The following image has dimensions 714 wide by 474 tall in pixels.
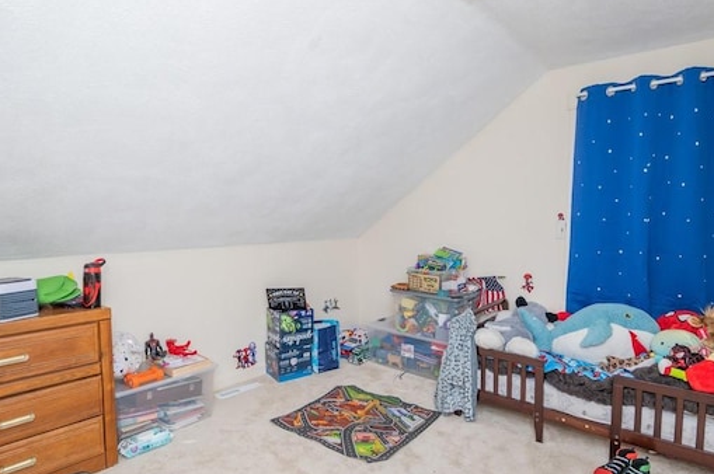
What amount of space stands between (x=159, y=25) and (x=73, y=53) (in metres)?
0.30

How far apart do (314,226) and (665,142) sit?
8.07ft

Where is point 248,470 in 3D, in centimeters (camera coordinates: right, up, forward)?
(-51, -112, 217)

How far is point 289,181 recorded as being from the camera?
2900 millimetres

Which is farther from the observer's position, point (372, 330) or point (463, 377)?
point (372, 330)

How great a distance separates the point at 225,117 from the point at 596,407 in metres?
2.34

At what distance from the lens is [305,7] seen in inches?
73.7

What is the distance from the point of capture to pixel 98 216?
7.91 feet

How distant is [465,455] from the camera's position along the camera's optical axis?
88.1 inches

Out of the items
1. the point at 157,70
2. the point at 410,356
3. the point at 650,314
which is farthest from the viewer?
the point at 410,356

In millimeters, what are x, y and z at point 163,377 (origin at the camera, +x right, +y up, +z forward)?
(-1080, -793, 2588)

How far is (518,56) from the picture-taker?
2.86 metres

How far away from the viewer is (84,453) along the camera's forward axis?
2157mm

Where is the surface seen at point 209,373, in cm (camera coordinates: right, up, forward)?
(-89, -83, 278)

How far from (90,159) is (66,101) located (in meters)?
0.34

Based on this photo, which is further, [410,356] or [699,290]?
[410,356]

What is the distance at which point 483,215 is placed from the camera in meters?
3.52

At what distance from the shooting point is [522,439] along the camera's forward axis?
2.38m

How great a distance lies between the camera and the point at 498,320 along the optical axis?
9.47 feet

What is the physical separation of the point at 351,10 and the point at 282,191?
1286 mm

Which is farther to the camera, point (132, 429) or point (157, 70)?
point (132, 429)

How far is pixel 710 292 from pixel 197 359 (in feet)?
10.0

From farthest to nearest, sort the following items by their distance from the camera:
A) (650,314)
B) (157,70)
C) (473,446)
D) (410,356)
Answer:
(410,356), (650,314), (473,446), (157,70)
